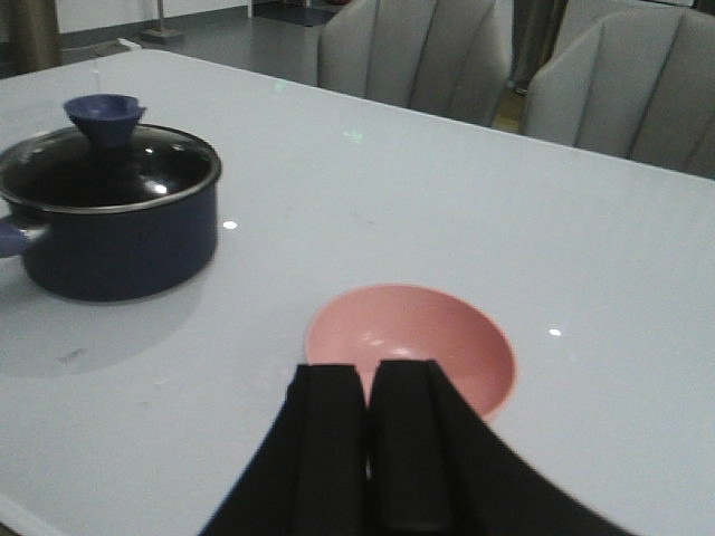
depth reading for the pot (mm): 410
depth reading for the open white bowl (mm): not in this picture
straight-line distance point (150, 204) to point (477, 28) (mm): 1098
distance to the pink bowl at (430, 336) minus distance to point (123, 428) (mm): 60
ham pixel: not found
